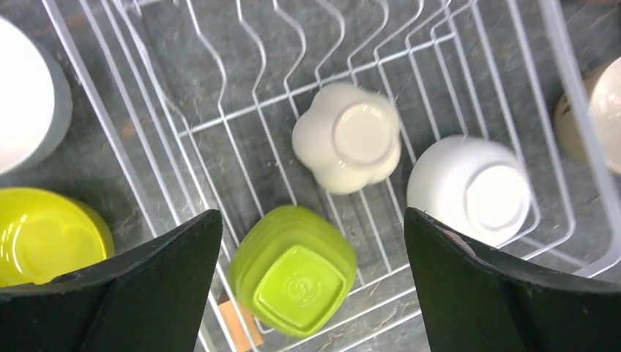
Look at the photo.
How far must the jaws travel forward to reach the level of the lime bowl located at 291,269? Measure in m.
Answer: Around 0.017 m to go.
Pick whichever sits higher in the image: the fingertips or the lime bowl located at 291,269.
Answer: The fingertips are higher in the image.
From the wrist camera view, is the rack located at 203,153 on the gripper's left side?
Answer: Yes.
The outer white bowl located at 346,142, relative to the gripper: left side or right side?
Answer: Right, that's it.
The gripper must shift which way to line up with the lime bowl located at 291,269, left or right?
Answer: I'd say left.
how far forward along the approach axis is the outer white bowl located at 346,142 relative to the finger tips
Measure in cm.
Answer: It's 9.6 cm.
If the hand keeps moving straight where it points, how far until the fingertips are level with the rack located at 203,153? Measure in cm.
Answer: I'd say 12.2 cm.
